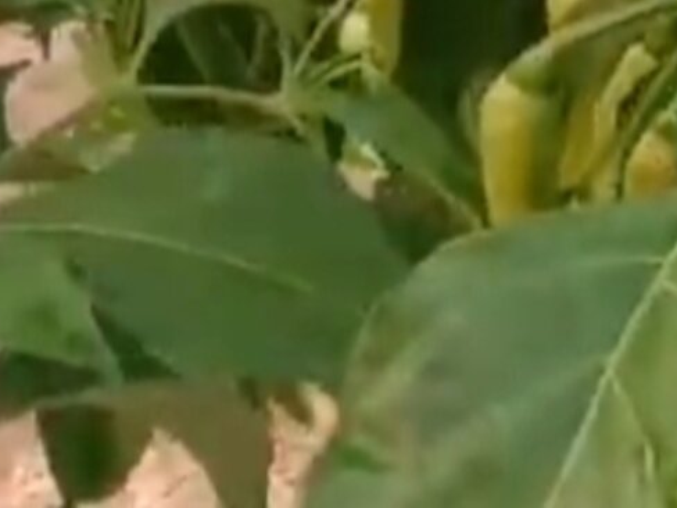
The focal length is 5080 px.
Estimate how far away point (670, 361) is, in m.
1.009
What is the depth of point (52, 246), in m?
1.033
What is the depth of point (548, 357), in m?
1.005
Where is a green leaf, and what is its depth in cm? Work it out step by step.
Pixel: (222, 250)
Opposite edges: (4, 208), (382, 293)
Span in the image = √((382 - 4)² + (293 - 208)²) = 387 px
Actual span ≈ 8.1 cm
Depth = focal length · actual span / span in the image = 5080 · 8.1 / 387 = 106.3 cm
